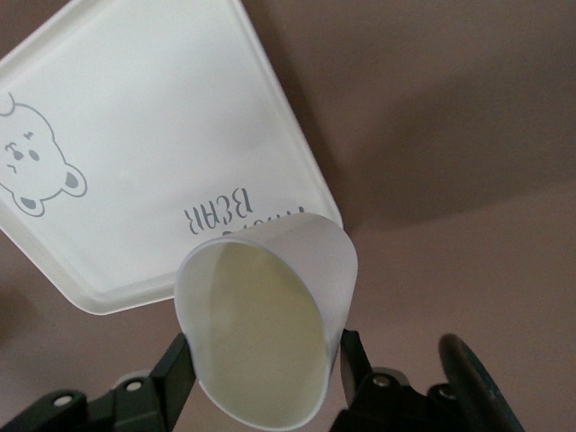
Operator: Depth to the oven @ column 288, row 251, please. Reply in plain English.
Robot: This image doesn't seem to have an oven in it.
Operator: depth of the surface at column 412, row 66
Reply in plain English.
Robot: Close to 0.194 meters.
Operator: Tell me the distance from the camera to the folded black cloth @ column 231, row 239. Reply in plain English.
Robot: This photo doesn't show any folded black cloth.
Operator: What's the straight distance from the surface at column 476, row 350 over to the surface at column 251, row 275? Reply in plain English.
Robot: ~0.220 meters
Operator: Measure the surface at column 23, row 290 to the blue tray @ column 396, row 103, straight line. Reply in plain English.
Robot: I can't see the blue tray here.
